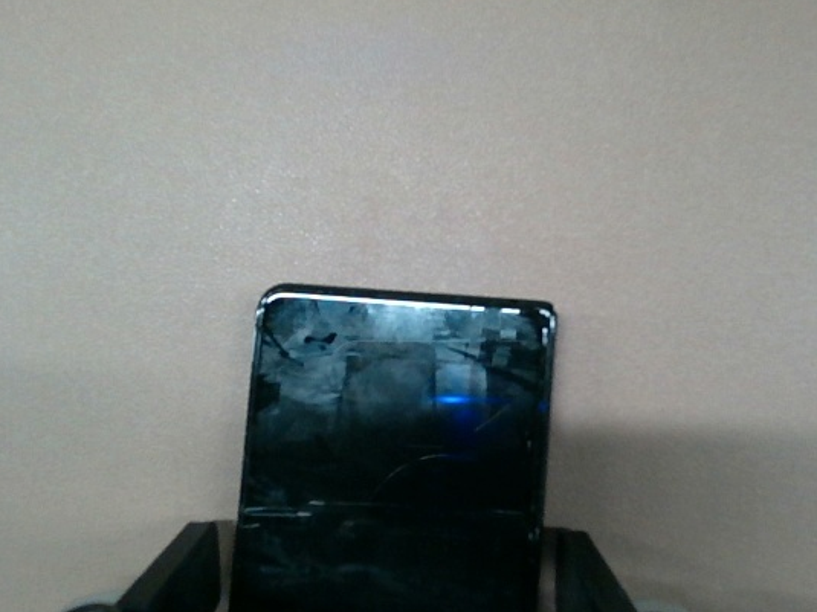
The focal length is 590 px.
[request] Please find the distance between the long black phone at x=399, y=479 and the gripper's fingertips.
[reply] about 4 cm
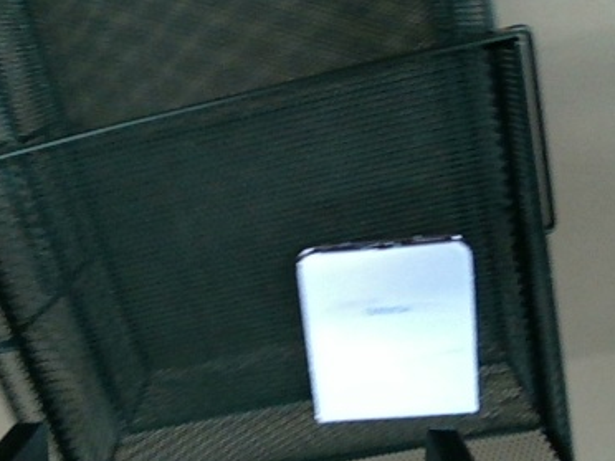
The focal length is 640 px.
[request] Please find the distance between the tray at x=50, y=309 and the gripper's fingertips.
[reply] about 21 cm
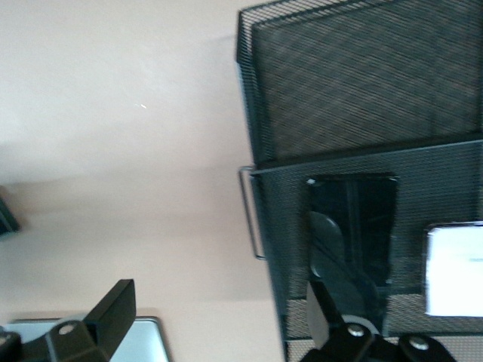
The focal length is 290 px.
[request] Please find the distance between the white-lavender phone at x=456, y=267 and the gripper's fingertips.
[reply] about 20 cm
